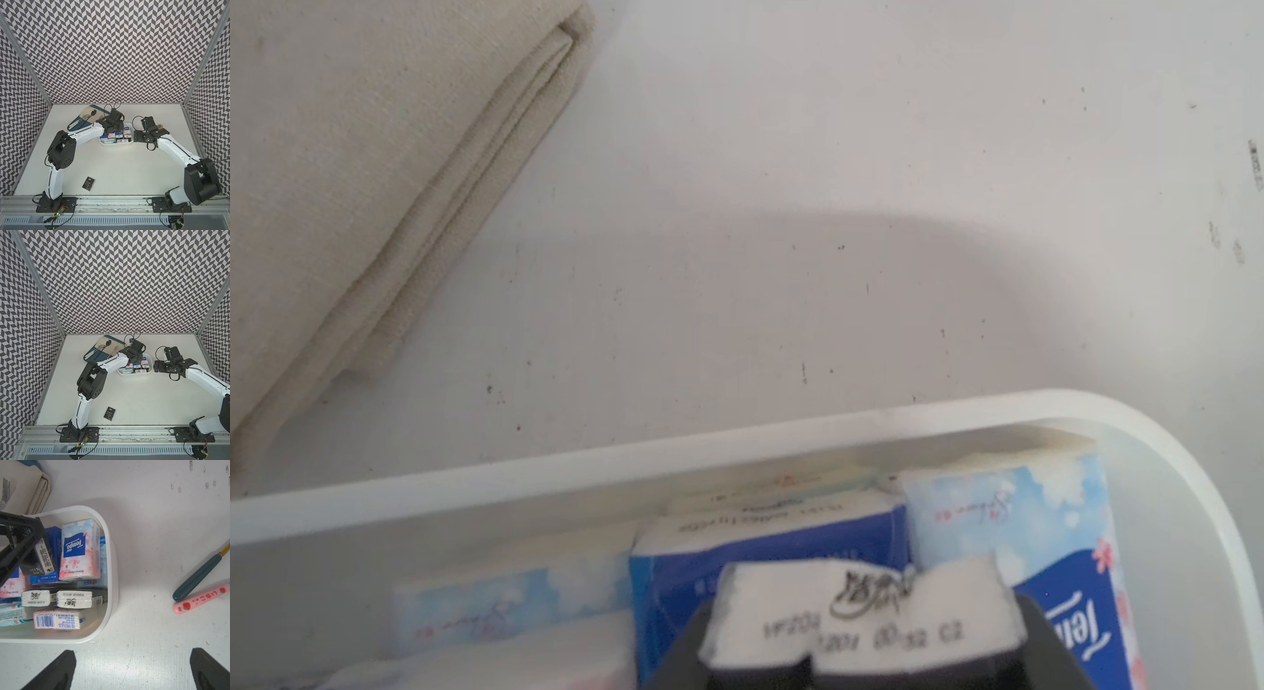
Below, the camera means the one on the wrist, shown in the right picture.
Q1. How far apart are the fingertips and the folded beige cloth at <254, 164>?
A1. 6.1 in.

